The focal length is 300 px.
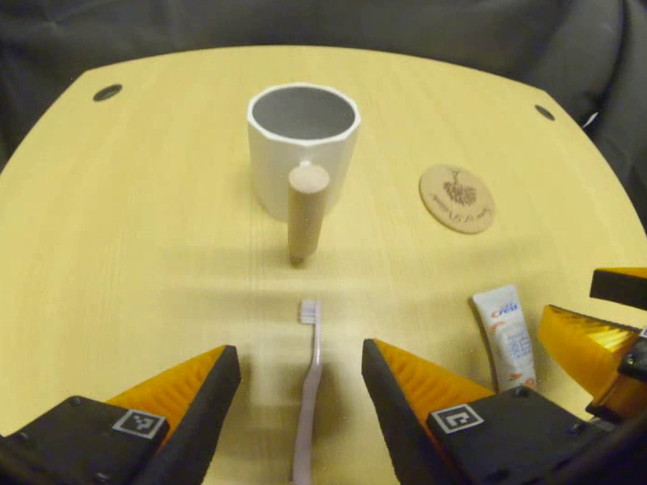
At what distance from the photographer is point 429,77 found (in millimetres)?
466

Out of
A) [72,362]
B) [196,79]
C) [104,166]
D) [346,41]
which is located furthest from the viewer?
[346,41]

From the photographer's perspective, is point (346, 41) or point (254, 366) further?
point (346, 41)

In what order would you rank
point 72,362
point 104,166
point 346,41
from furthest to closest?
point 346,41 → point 104,166 → point 72,362

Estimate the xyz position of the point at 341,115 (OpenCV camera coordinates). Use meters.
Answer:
(0.018, -0.122, 0.228)

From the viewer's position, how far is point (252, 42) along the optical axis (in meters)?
0.509

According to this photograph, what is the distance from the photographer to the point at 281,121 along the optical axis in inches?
9.50

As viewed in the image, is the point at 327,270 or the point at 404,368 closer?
the point at 404,368

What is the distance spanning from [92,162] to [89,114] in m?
0.163

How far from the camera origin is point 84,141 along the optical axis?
302mm

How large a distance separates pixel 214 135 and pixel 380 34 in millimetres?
514

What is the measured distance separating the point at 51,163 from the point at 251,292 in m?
0.382

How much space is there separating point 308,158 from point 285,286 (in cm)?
11.8

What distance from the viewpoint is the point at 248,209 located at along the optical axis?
0.274 meters

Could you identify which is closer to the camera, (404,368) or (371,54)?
(404,368)

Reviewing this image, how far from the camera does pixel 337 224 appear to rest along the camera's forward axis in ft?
0.903

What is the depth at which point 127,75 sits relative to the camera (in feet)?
1.296

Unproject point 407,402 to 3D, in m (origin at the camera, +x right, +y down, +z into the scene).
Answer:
(0.033, 0.069, 0.093)

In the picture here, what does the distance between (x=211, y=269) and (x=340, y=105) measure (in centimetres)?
19.5

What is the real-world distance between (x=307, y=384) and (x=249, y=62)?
0.556m

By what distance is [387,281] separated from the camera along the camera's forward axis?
0.824 feet

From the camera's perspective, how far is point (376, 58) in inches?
18.81

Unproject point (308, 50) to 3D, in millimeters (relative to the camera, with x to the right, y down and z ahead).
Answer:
(-18, -433, 468)
